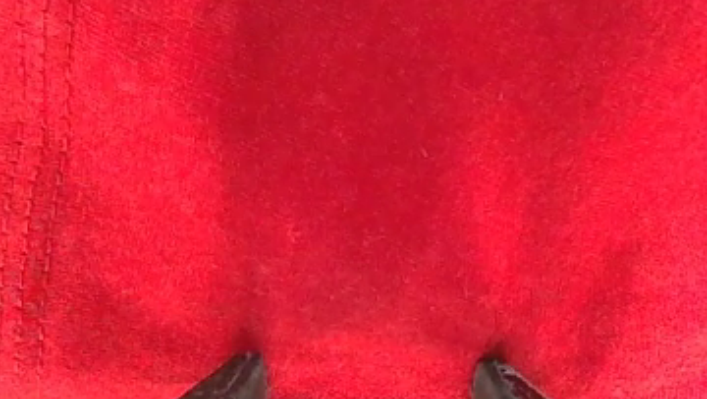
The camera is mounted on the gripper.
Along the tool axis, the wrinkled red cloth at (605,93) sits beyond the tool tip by 1.7 cm.
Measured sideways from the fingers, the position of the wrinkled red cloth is 3.8 cm to the right.
